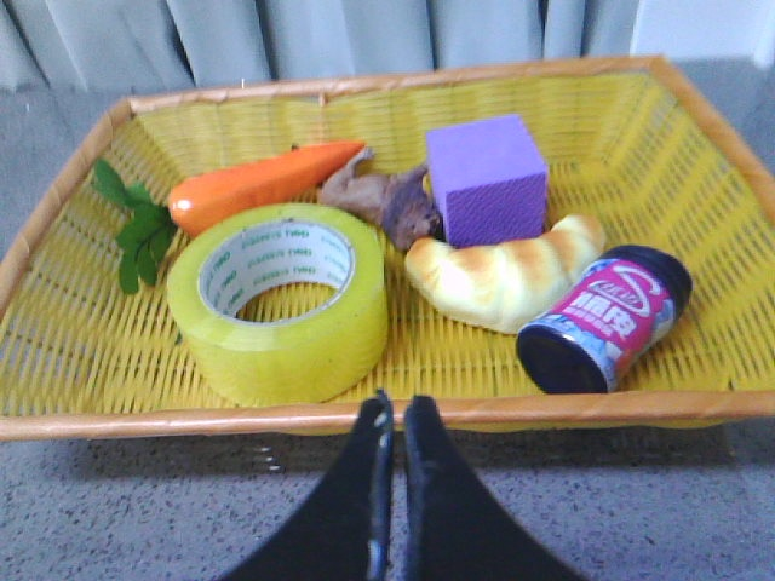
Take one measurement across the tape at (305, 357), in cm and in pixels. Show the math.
True size ≈ 10.3 cm
Edges: (172, 312), (385, 296)
Size in the image = √((385 - 172)² + (312 - 296)²) = 214 px
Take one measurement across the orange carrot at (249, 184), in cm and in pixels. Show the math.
True size ≈ 13.9 cm
Edges: (171, 215), (362, 141)
Size in the image = √((362 - 171)² + (215 - 141)²) = 205 px
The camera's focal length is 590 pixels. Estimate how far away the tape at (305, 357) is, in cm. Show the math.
Depth = focal length × true size / size in the image = 590 × 10.3 / 214 = 28.4 cm
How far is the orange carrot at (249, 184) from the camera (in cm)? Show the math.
Depth = focal length × true size / size in the image = 590 × 13.9 / 205 = 40.0 cm
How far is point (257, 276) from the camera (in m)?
0.352
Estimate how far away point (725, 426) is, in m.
0.281
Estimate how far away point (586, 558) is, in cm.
24.6
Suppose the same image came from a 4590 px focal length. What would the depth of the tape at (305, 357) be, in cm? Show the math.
Depth = focal length × true size / size in the image = 4590 × 10.3 / 214 = 220.9 cm
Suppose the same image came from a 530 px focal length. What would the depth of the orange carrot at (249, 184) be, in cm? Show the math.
Depth = focal length × true size / size in the image = 530 × 13.9 / 205 = 35.9 cm
